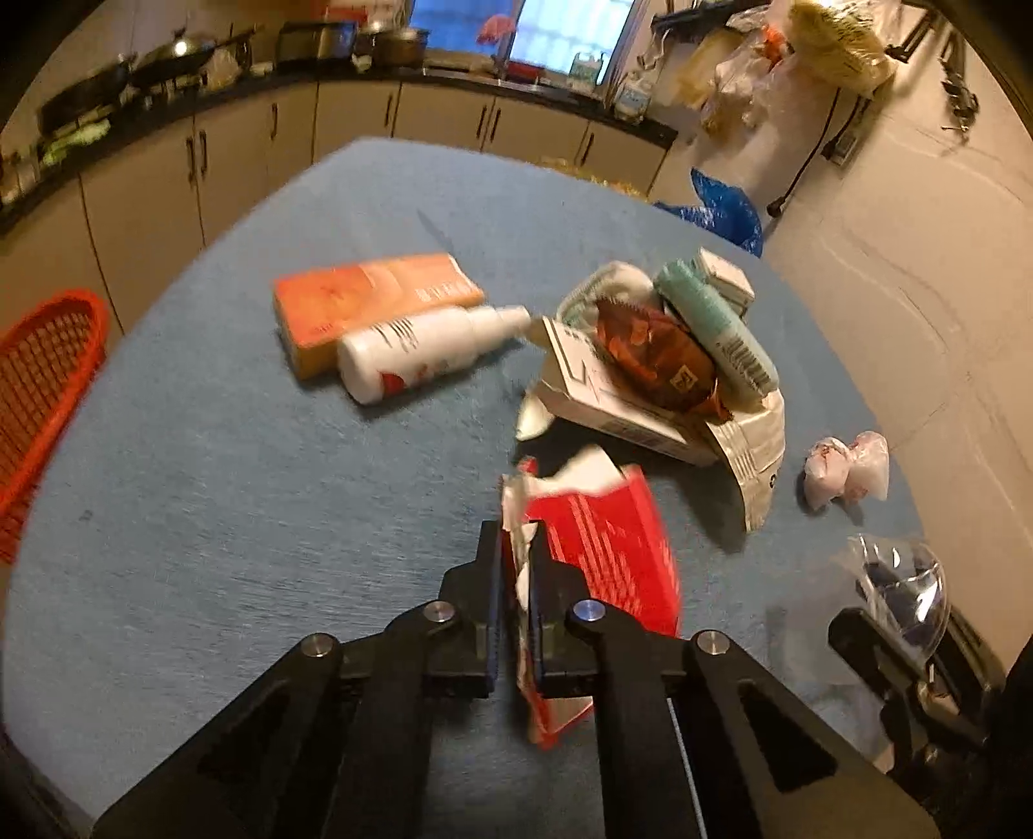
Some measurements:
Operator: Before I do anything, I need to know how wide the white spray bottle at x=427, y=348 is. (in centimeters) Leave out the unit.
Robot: 2.9
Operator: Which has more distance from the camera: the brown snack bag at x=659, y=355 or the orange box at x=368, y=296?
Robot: orange box
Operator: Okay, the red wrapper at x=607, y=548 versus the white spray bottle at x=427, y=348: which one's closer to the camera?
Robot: red wrapper
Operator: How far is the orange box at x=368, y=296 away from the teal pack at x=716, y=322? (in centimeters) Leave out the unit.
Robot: 16.1
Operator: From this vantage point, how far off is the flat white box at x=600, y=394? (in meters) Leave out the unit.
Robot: 0.156
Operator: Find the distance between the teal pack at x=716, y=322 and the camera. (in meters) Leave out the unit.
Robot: 0.155
